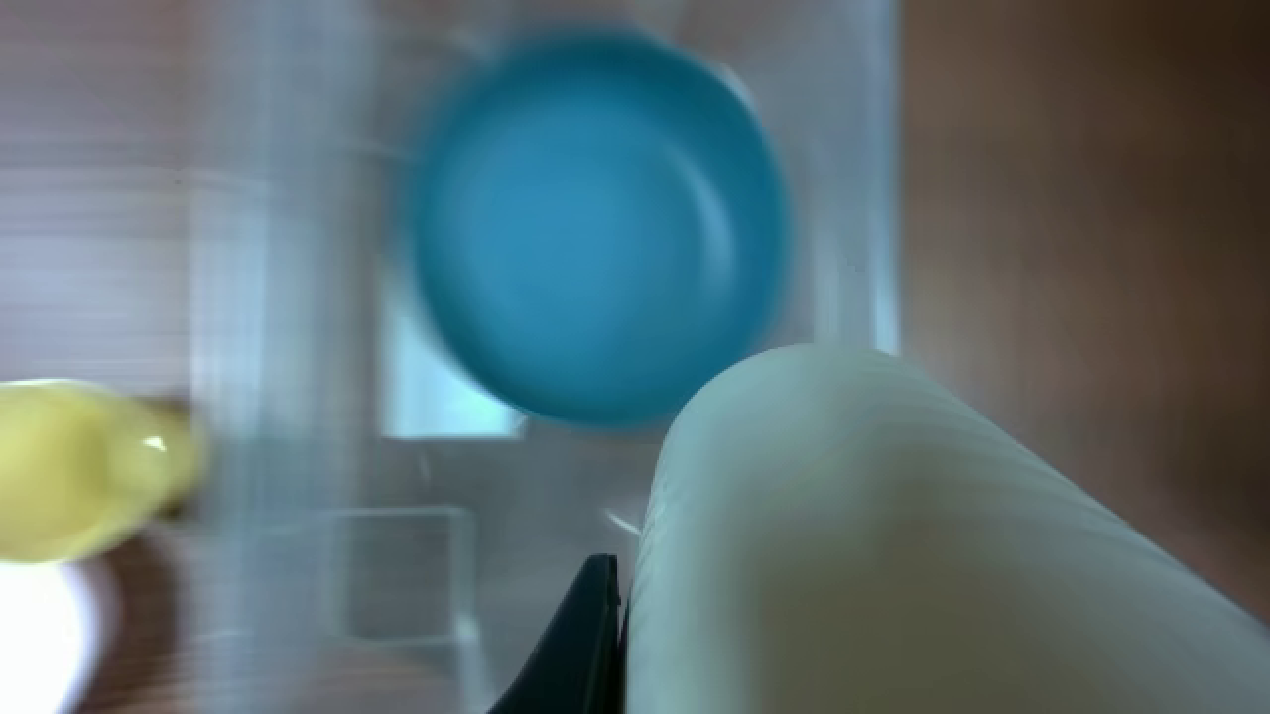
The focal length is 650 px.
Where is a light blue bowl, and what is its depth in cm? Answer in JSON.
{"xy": [598, 217], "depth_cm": 37.0}
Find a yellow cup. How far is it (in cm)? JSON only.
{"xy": [100, 449], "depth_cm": 25.9}
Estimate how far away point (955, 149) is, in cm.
46.2
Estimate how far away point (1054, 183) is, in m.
0.481
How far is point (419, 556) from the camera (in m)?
0.362
